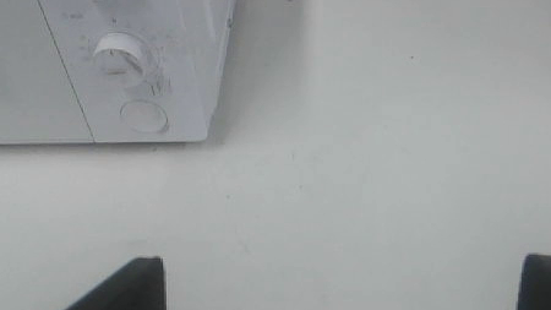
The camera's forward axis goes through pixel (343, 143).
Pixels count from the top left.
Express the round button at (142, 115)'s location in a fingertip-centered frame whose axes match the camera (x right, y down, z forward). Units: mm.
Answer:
(-159, -51, 369)
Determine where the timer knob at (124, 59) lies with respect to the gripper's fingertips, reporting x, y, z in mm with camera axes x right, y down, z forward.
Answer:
(-152, -88, 306)
